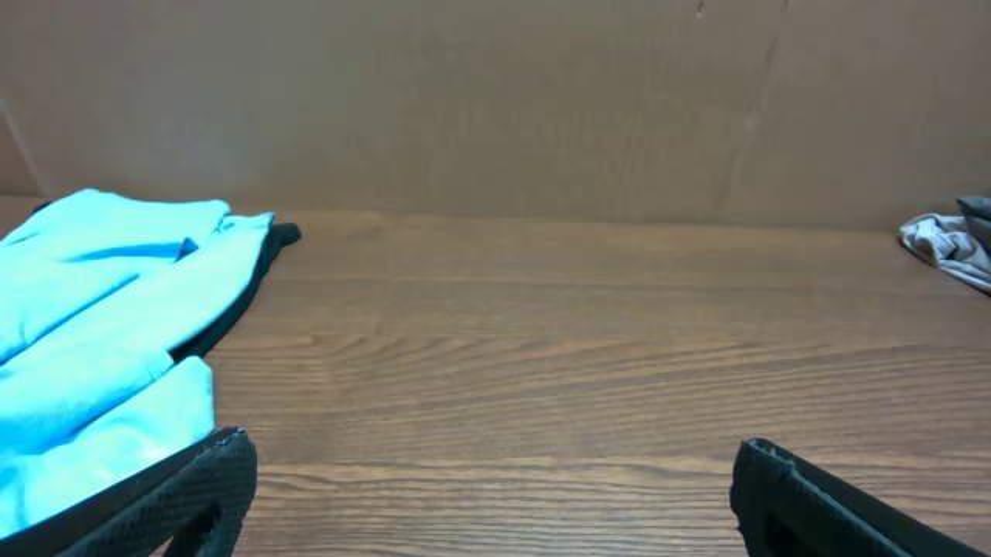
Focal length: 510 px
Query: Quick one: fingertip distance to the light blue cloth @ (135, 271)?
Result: ~0.421 m.
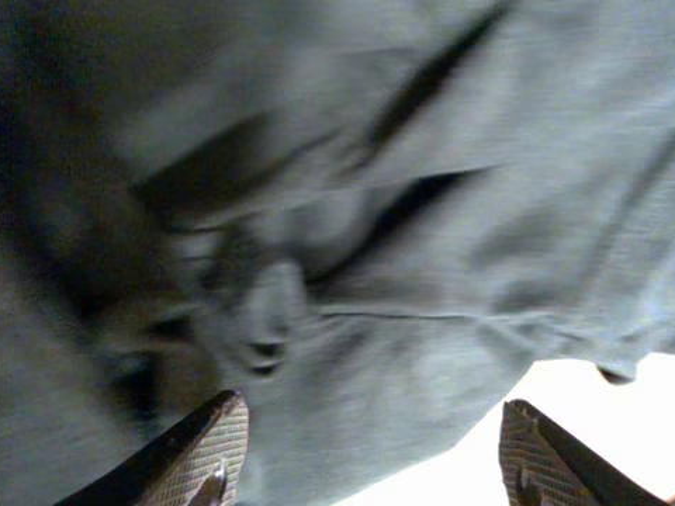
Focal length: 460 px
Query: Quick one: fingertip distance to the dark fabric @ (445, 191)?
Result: ~0.065 m.
